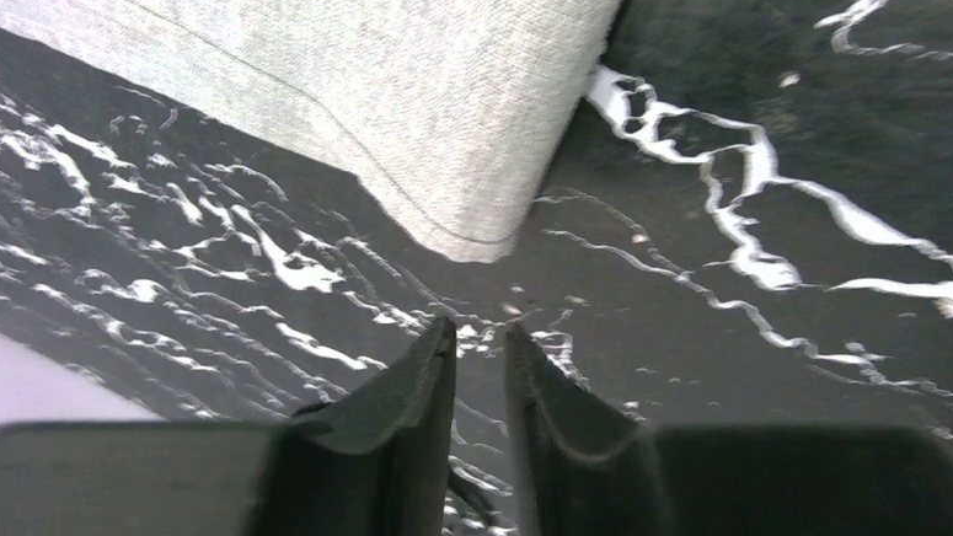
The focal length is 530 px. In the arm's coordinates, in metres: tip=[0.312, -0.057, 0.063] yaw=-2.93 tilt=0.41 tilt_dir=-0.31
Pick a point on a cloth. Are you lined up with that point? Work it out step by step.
Cloth: at (402, 70)
Spot straight below the gripper: (530, 231)
Error right in the image ≈ -0.042 m
Error up in the image ≈ 0.053 m
Image right, in the arm's axes = (cos(yaw), sin(yaw)) = (cos(-2.93), sin(-2.93)) = (-0.978, -0.210)
Image up, in the arm's axes = (-sin(yaw), cos(yaw)) = (0.210, -0.978)
Move = error right * image right + error up * image up = -0.042 * (-0.978, -0.210) + 0.053 * (0.210, -0.978) = (0.052, -0.043) m
New position = tip + move = (0.312, -0.057) + (0.052, -0.043) = (0.364, -0.100) m
Distance to move = sqrt(0.052^2 + (-0.043)^2) = 0.067 m
Lined up (within 0.02 m)? 0.067 >= 0.02, so no
